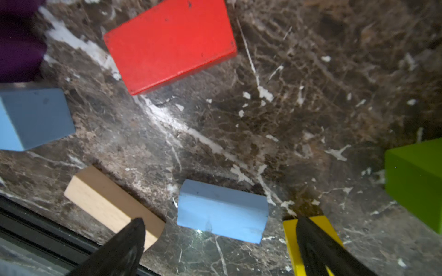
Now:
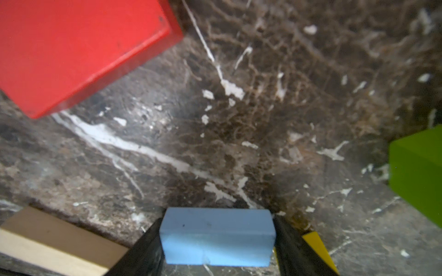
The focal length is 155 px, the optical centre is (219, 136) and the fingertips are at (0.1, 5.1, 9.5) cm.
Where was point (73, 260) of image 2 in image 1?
[118, 214]
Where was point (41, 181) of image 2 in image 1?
[108, 146]
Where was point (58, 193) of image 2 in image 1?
[117, 157]
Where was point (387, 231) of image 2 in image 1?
[385, 236]
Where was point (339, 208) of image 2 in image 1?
[341, 205]
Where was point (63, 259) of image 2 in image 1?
[111, 211]
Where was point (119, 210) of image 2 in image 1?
[159, 180]
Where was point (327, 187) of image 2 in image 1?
[332, 183]
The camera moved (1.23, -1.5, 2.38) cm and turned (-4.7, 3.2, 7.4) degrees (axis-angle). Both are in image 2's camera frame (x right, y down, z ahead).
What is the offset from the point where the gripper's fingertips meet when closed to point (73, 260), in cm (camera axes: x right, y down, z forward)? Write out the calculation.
In image 1: (118, 214)
Lens distortion: small
Without the rotation = (118, 214) rotated by (4.7, -3.2, -7.4) degrees = (120, 214)
Parallax in x = 120 - 73 = 47 px
Pixels from centre = 120 - 219 = -99 px
Depth = (focal length * move right - pixels from centre * move ahead) / parallax = (155 * 1.23 - (-99) * 2.38) / 47 = (190.65 - (-235.62)) / 47 = 426.27 / 47 = 9.1 cm
Right of the camera ≈ -8.6 cm
Down from the camera ≈ 6.8 cm
Offset = (right, down, depth) - fingertips = (-8.6, 6.8, 9.1) - (0.1, 5.1, 9.5) = (-8.7, 1.7, -0.4) cm
Between the fingers? no
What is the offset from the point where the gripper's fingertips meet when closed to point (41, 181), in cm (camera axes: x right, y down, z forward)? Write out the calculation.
In image 1: (108, 146)
Lens distortion: small
Without the rotation = (108, 146) rotated by (4.7, -3.2, -7.4) degrees = (97, 149)
Parallax in x = 97 - 41 = 56 px
Pixels from centre = 97 - 219 = -122 px
Depth = (focal length * move right - pixels from centre * move ahead) / parallax = (155 * 1.23 - (-122) * 2.38) / 56 = (190.65 - (-290.36)) / 56 = 481.01 / 56 = 8.6 cm
Right of the camera ≈ -9.9 cm
Down from the camera ≈ 2.3 cm
Offset = (right, down, depth) - fingertips = (-9.9, 2.3, 8.6) - (0.1, 5.1, 9.5) = (-10.0, -2.8, -0.9) cm
Between the fingers? no
